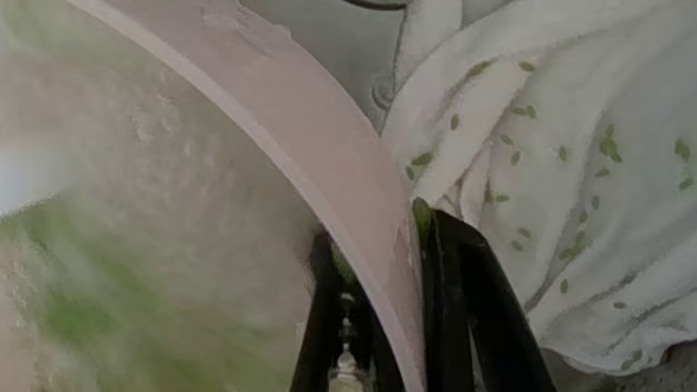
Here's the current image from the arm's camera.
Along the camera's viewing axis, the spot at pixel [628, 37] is 0.357 m out.
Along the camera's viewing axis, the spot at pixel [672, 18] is 0.346 m out.
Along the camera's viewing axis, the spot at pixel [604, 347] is 0.424 m out.
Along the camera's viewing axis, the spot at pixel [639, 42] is 0.355 m out.
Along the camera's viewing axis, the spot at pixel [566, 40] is 0.367 m out.
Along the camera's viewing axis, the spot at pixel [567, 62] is 0.373 m out.
